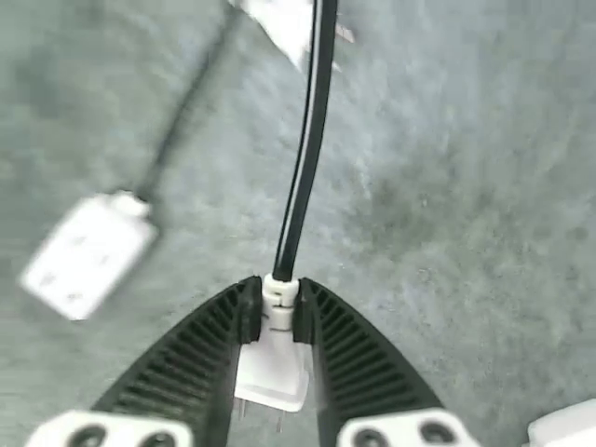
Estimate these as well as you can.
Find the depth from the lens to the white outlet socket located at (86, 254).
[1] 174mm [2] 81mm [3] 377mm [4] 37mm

1

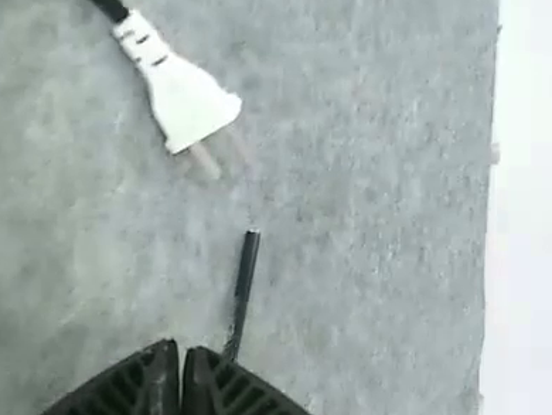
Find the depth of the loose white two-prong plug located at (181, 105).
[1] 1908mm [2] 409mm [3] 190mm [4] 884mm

3

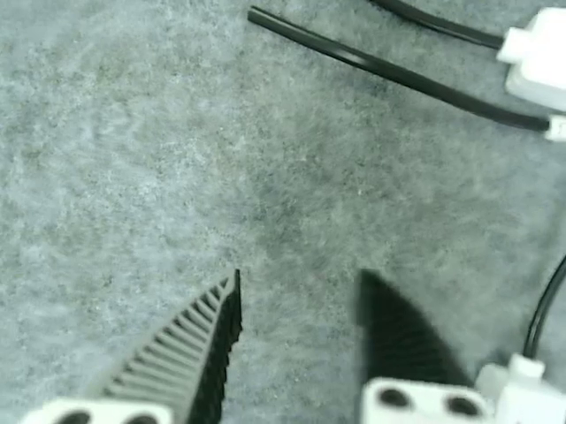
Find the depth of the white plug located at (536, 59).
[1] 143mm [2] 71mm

1

